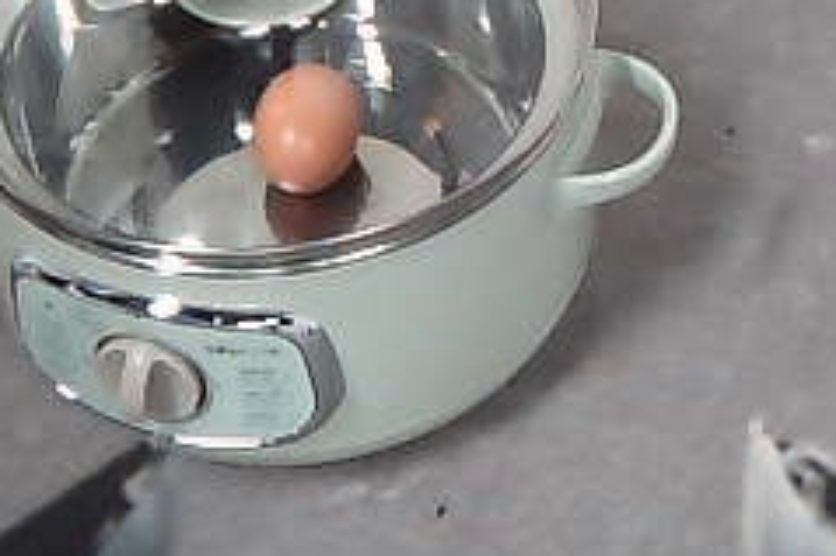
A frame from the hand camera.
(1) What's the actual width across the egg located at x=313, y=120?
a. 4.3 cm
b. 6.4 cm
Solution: a
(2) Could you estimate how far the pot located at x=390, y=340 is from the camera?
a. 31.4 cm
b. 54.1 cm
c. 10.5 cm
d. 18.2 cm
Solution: b
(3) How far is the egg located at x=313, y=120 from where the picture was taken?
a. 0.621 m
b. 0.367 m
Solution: a
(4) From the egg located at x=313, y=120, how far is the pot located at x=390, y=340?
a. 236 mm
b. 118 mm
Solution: b
